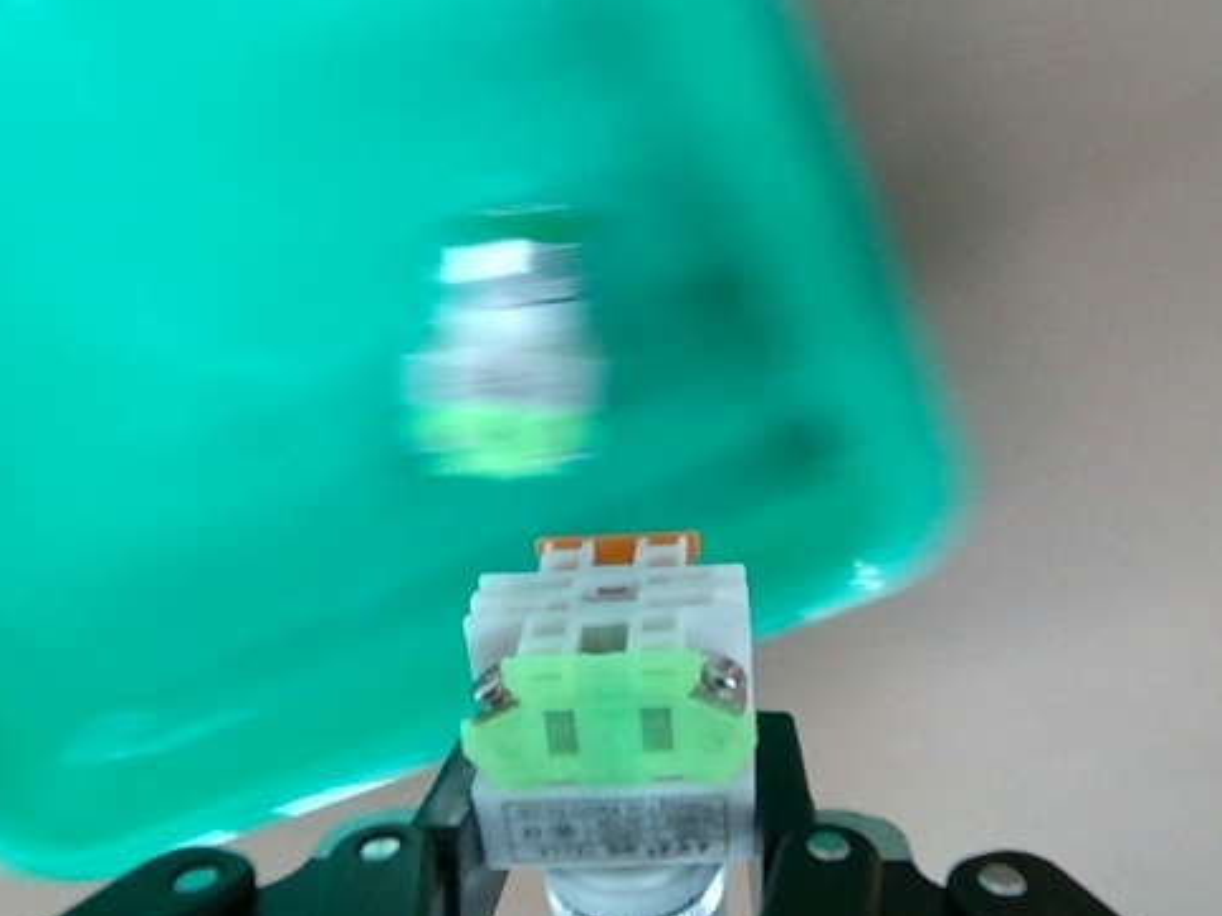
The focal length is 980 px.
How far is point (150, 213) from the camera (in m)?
0.244
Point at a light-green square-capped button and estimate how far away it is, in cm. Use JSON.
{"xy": [608, 724], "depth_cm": 11.2}
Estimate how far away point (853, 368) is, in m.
0.255
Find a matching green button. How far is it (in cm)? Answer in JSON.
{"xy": [504, 373], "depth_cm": 26.6}
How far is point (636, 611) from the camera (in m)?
0.118
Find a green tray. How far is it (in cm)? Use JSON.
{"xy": [251, 158], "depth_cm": 23.9}
